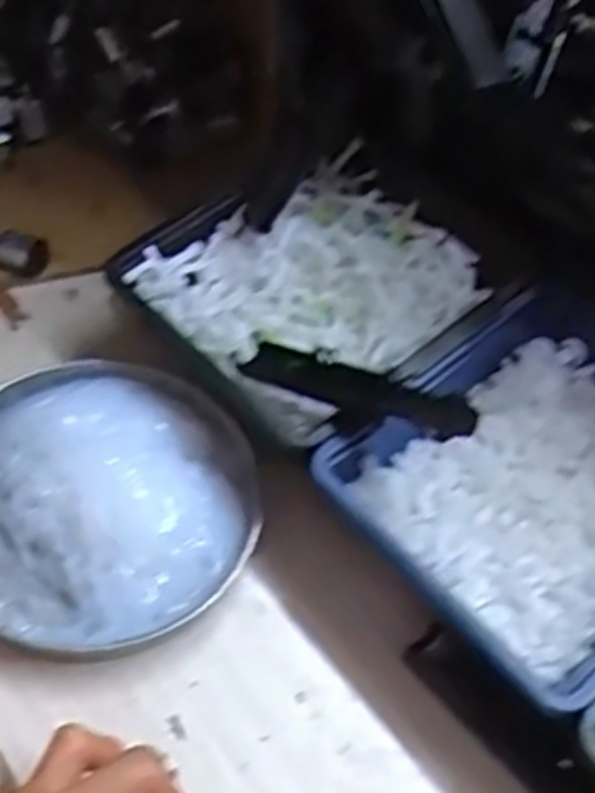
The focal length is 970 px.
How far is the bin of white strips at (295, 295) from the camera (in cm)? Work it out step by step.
Endpoints: (108, 265), (519, 286)
Actual span ≈ 20.5 cm
Span in the image = sqrt((519 - 108)^2 + (286 - 265)^2) = 412 px
Distance from the camera = focal length * actual span / span in the image = 970 * 20.5 / 412 = 48.3 cm
